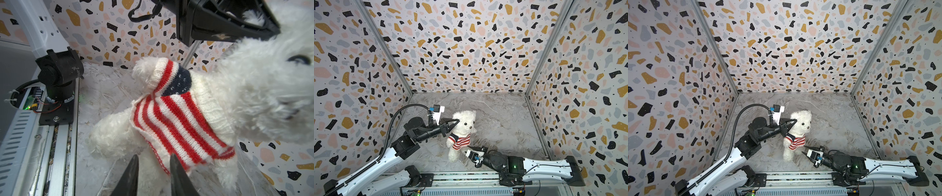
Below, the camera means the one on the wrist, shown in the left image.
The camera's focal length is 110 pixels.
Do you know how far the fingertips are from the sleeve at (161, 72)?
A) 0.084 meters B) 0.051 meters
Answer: A
